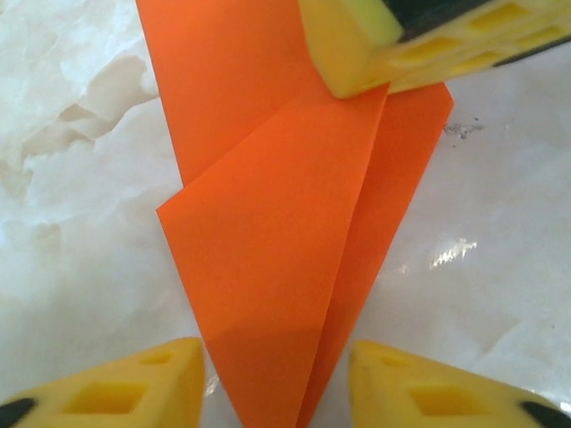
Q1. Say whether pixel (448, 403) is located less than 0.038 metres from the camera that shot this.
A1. no

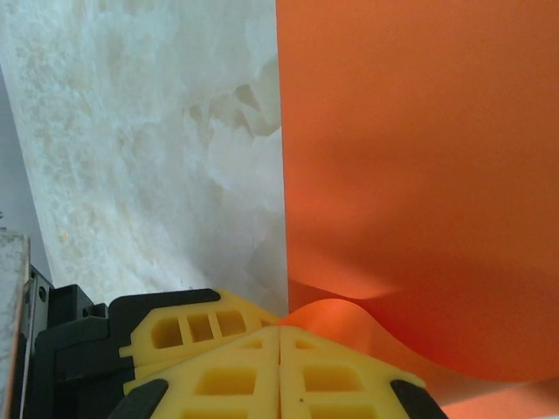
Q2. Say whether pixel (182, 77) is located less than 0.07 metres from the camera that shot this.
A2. no

